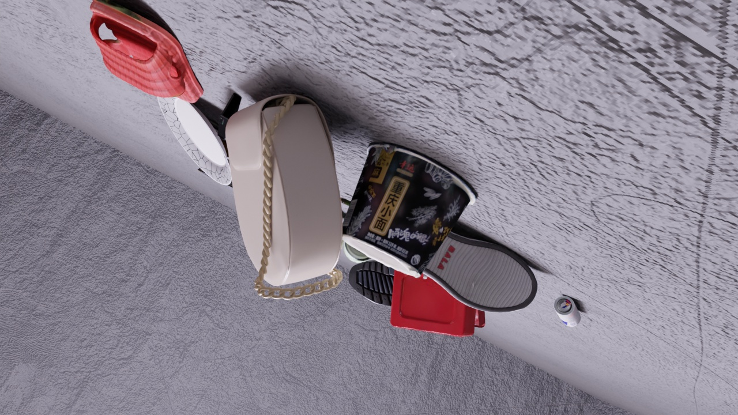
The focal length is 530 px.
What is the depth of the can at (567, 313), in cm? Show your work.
Edges: (560, 296), (575, 326)
Actual size ≈ 5.7 cm
Size in pixels = √((575 − 560)² + (326 − 296)²) = 34 px
Distance = focal length × actual size ÷ size in pixels = 530 × 5.7 ÷ 34 = 88.9 cm
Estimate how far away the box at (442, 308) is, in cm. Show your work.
Edges: (392, 298), (484, 312)
Actual size ≈ 17.3 cm
Size in pixels = √((484 − 392)² + (312 − 298)²) = 93 px
Distance = focal length × actual size ÷ size in pixels = 530 × 17.3 ÷ 93 = 98.6 cm
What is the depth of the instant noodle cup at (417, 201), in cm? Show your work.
Edges: (367, 148), (475, 201)
Actual size ≈ 13.7 cm
Size in pixels = √((475 − 367)² + (201 − 148)²) = 120 px
Distance = focal length × actual size ÷ size in pixels = 530 × 13.7 ÷ 120 = 60.5 cm
